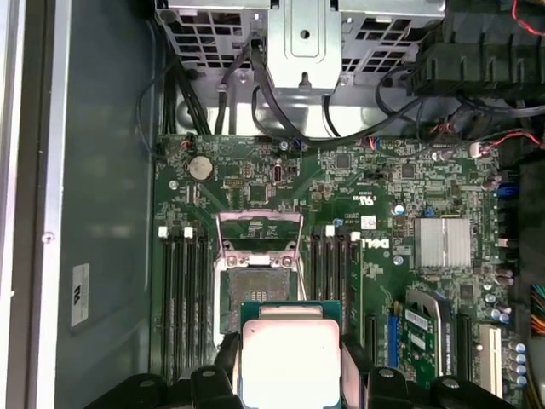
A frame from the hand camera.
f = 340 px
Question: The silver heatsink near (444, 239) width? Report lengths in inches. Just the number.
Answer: 1.8

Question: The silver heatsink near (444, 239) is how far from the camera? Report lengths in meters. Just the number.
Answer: 0.286

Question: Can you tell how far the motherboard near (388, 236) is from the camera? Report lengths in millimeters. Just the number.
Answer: 294

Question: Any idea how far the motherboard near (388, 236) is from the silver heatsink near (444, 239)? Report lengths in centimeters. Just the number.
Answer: 4.5

